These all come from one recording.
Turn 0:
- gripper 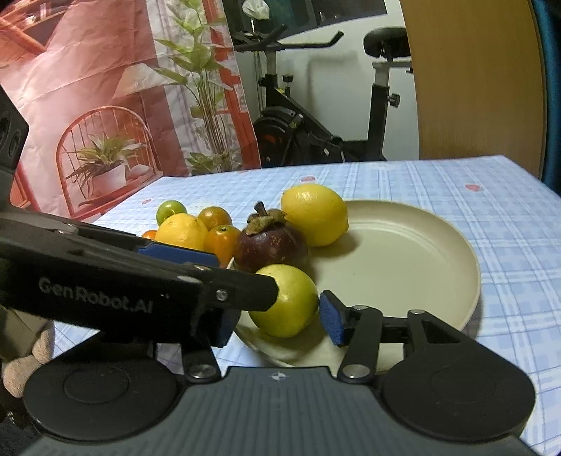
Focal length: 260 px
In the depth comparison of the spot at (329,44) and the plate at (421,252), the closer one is the plate at (421,252).
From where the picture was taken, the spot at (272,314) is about 14.7 cm away.
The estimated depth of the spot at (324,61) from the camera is 118.3 cm.
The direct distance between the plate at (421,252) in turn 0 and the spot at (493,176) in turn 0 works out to 29.1 cm.
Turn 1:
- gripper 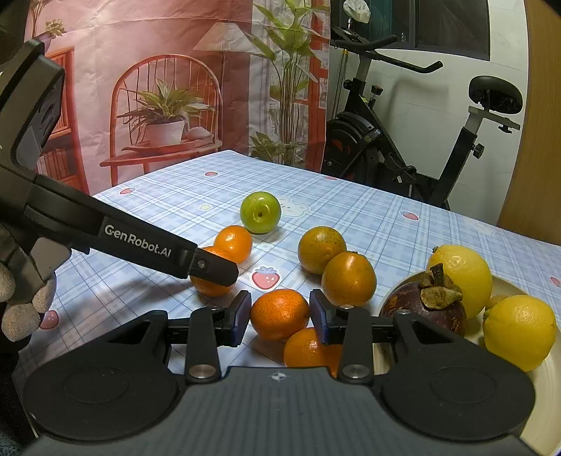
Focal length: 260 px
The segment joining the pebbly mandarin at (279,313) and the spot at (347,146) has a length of 120.3 cm.
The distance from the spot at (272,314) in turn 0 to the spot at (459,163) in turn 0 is 45.7 cm.
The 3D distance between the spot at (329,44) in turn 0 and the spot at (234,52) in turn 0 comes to 47.0 cm.
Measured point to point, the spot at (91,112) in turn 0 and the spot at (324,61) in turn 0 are 115.3 cm apart.
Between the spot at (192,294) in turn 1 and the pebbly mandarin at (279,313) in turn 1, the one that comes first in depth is the pebbly mandarin at (279,313) in turn 1.
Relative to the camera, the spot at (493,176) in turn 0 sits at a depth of 32.5 cm.
